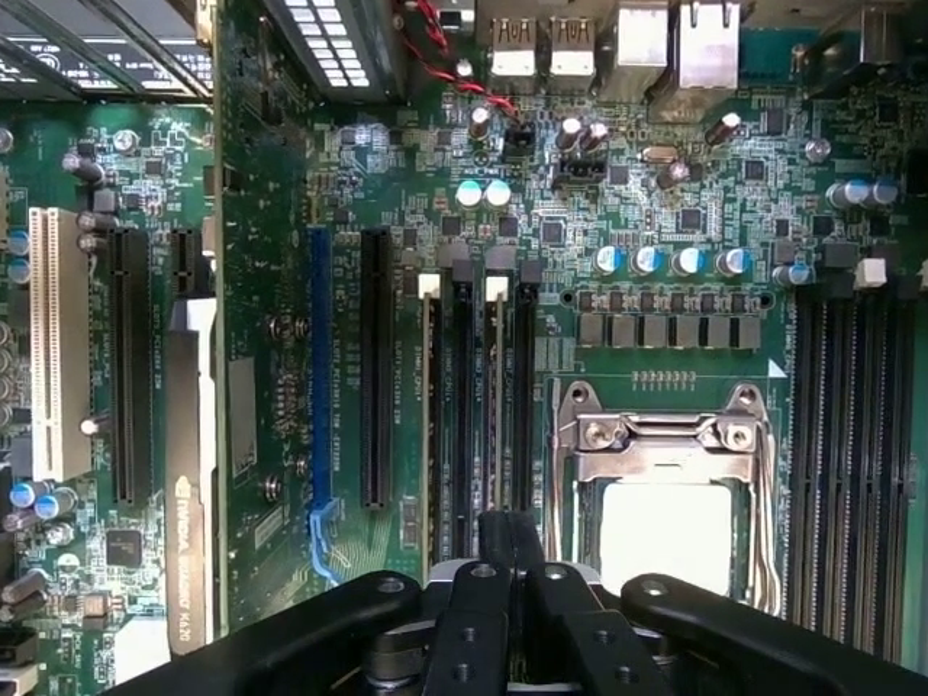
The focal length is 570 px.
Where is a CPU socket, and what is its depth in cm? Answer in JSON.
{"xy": [660, 495], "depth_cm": 18.6}
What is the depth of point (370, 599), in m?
0.098
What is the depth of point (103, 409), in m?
0.188
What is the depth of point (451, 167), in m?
0.188
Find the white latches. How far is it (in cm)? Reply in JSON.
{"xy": [431, 284], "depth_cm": 17.1}
